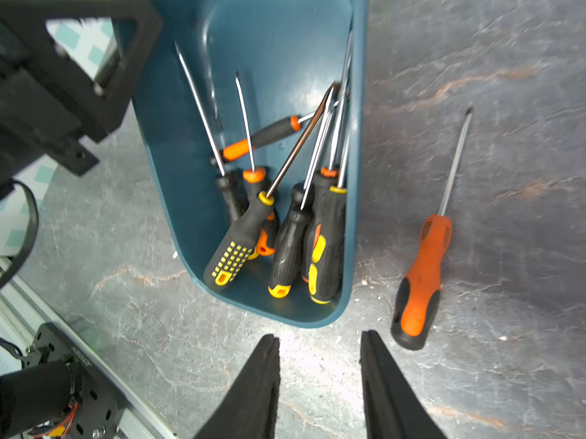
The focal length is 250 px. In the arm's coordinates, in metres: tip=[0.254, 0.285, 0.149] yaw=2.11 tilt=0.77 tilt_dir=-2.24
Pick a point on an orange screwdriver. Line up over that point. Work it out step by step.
Orange screwdriver: at (422, 273)
Where the gripper would land: (369, 311)
Error right in the picture ≈ 0.045 m
Error up in the picture ≈ 0.030 m
Picture right, in the arm's axes = (cos(yaw), sin(yaw)) = (cos(2.11), sin(2.11)) = (-0.513, 0.858)
Picture up, in the arm's axes = (-sin(yaw), cos(yaw)) = (-0.858, -0.513)
Move = error right * picture right + error up * picture up = 0.045 * (-0.513, 0.858) + 0.030 * (-0.858, -0.513) = (-0.049, 0.023) m
Goal = tip + move = (0.254, 0.285) + (-0.049, 0.023) = (0.205, 0.308) m
Length of the move = sqrt((-0.049)^2 + 0.023^2) = 0.054 m
Lined up already (within 0.02 m)? 0.054 >= 0.02, so no
